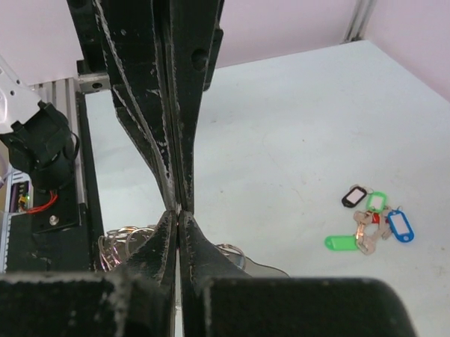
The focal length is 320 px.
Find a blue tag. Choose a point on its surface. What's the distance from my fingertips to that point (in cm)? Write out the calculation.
Where the fingertips would meet: pixel (178, 217), depth ≈ 14.9 cm
Blue tag: pixel (400, 226), depth ≈ 45.7 cm
Forward = object depth − fingertip depth = 45.7 − 14.9 = 30.8 cm
Right of the fingertips ≈ 31.7 cm
Down from the fingertips ≈ 4.8 cm
Total distance = √(forward² + right² + down²) = √(30.8² + 31.7² + 4.8²) = 44.5 cm
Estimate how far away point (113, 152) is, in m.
0.592
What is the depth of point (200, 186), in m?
0.532
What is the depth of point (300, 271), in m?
0.433
